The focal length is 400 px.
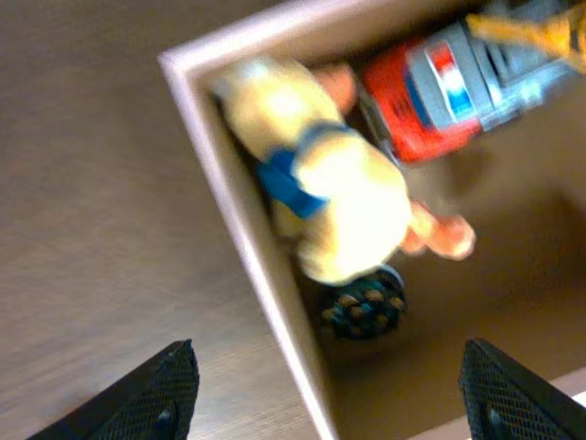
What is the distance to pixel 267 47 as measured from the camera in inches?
6.43

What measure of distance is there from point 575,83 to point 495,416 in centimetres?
19.5

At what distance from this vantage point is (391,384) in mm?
221

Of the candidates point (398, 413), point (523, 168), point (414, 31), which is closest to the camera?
point (398, 413)

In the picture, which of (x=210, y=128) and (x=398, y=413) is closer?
(x=210, y=128)

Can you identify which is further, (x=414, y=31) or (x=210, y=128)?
(x=414, y=31)

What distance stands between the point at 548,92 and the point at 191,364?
195mm

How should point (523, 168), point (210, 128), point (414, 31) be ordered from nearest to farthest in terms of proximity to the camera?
point (210, 128) → point (414, 31) → point (523, 168)

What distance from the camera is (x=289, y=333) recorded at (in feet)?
0.53

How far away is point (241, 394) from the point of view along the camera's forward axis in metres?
0.27

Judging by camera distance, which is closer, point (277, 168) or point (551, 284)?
point (277, 168)

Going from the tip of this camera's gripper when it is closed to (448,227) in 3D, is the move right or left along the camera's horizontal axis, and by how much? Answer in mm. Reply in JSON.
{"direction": "right", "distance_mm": 76}

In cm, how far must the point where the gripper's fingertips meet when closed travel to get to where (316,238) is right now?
10.6

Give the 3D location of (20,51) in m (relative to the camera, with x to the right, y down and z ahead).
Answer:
(-0.164, -0.102, 0.256)

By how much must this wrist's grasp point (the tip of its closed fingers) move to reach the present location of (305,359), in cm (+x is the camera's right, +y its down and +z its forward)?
(-0.3, 2.7, 7.7)

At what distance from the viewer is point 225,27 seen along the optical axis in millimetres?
247

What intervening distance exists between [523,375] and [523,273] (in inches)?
8.37

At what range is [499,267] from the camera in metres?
0.25

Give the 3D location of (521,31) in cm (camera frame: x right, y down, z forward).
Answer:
(9.9, -8.2, 16.2)

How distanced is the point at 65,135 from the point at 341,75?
0.18 metres

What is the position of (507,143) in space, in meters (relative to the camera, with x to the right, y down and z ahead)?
(0.138, -0.049, 0.243)

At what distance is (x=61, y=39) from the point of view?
9.99 inches

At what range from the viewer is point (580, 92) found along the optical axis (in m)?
0.19

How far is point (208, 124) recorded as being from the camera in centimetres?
15.8

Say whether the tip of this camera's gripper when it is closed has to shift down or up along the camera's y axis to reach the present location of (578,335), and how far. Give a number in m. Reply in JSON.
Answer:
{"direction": "down", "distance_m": 0.026}

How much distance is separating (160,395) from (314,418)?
108 millimetres

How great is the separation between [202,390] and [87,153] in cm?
17.0
